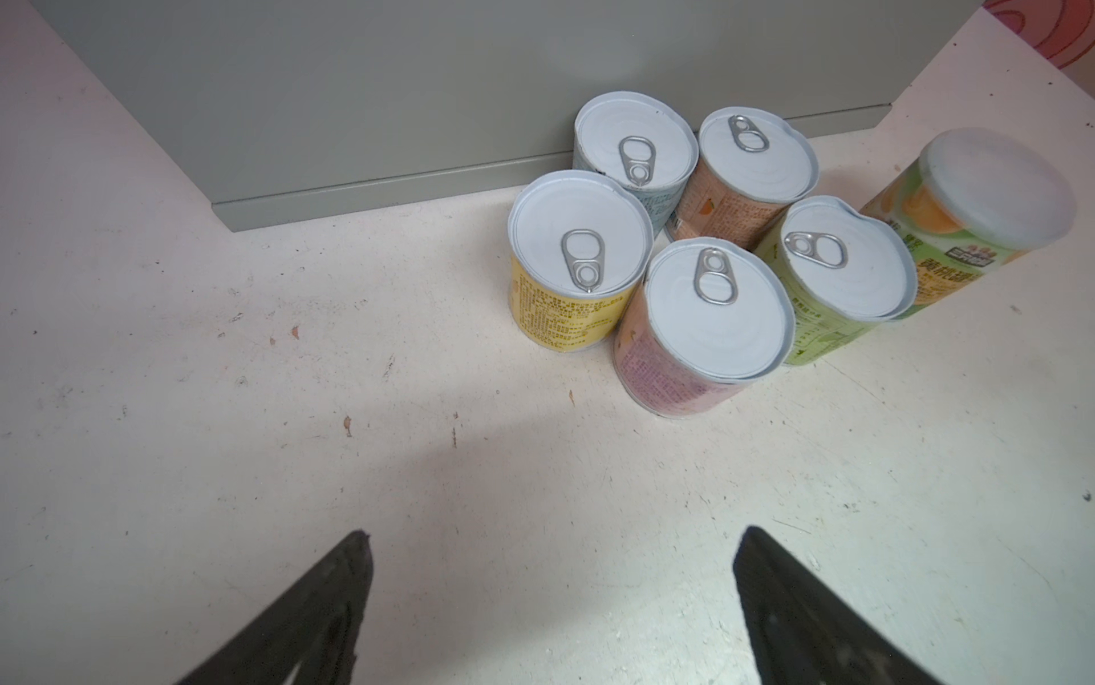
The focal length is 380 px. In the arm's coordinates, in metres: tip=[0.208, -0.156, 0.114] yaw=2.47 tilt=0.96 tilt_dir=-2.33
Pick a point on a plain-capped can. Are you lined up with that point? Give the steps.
Plain-capped can: pixel (842, 265)
Where the gripper would land if lowered straight down: (520, 556)
Offset right in the image: about 0.162 m
Offset up in the image: about 0.126 m
Image right, in the arm's axes = (cos(yaw), sin(yaw)) = (cos(2.47), sin(2.47)) = (-0.783, 0.622)
Image up, in the arm's axes = (-sin(yaw), cos(yaw)) = (-0.622, -0.783)
Move = offset right * image right + offset up * image up = 0.162 * (-0.783, 0.622) + 0.126 * (-0.622, -0.783) = (-0.205, 0.002) m
Goal = tip + move = (0.208, -0.156) + (-0.205, 0.002) = (0.003, -0.154) m
Length of the move = sqrt((-0.205)^2 + 0.002^2) = 0.205 m
Lined up (within 0.02 m)? 0.205 >= 0.02, so no
